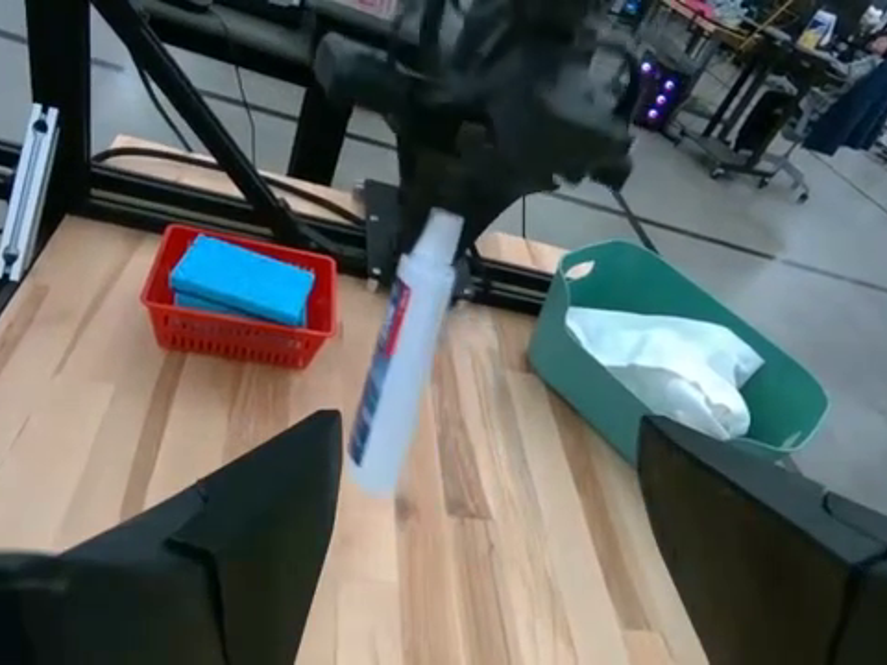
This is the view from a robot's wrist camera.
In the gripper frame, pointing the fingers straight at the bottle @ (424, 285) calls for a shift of 0.7 in left and 1.5 in down.
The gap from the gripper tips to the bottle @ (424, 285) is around 9.5 in.
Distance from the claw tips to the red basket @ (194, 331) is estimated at 17.0 in.
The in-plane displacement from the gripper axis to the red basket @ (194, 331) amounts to 8.1 in left and 4.4 in down.
